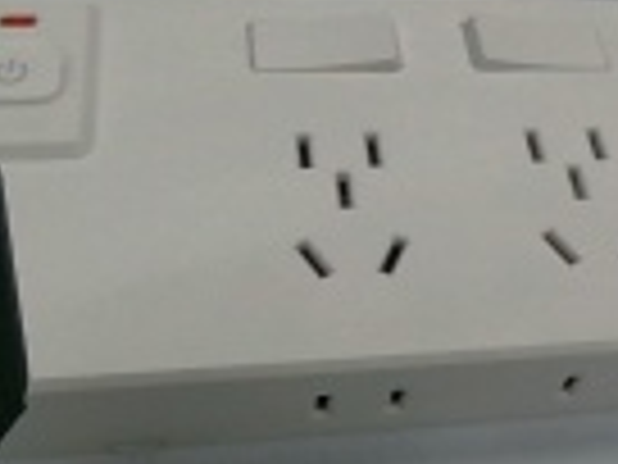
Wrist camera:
**Question:** In the actual world, the power button @ (6, 75) is how far from the spot at (452, 334)?
Options: 20 mm | 93 mm | 43 mm | 201 mm
**Answer:** 93 mm

**Question:** How far away from the viewer does the power button @ (6, 75) sit?
Options: 546 mm | 380 mm | 184 mm | 265 mm
**Answer:** 184 mm

**Question:** please estimate depth for the spot at (547, 56)
Options: 199 mm | 93 mm | 914 mm | 426 mm
**Answer:** 199 mm

**Question:** Need depth of the spot at (234, 234) from the camera.
Options: 303 mm | 172 mm | 55 mm | 98 mm
**Answer:** 172 mm

**Question:** Range to the spot at (488, 261)?
Options: 112 mm | 172 mm
**Answer:** 172 mm

**Question:** Distance of the spot at (452, 334) from the lens?
Options: 94 mm | 164 mm
**Answer:** 164 mm

